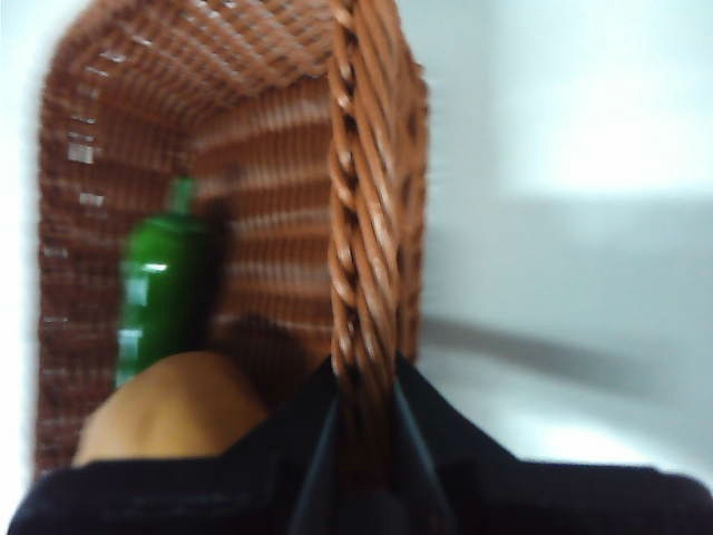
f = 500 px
<question>How far back from the lens is the point at (355,122)? No need to be exact. Spell it out.</question>
<answer>eleven centimetres</answer>
<question>How far back from the lens is the point at (273,515)? No need to be exact. Spell it out.</question>
<answer>six centimetres</answer>
<question>How far back from the lens is the point at (74,367)? No need to be exact. Spell it out.</question>
<answer>twenty-three centimetres</answer>
<question>How far back from the lens is the point at (633,36)? No need to be exact. Spell it out.</question>
<answer>fifteen centimetres</answer>
<question>How far back from the lens is the point at (541,280)? No need to be exact. Spell it out.</question>
<answer>sixteen centimetres</answer>
<question>How far back from the lens is the point at (555,352)? No need to be exact. Spell it out.</question>
<answer>sixteen centimetres</answer>
<question>Is the point at (631,135) less than 10 centimetres out from the lens? (yes/no)</question>
<answer>no</answer>
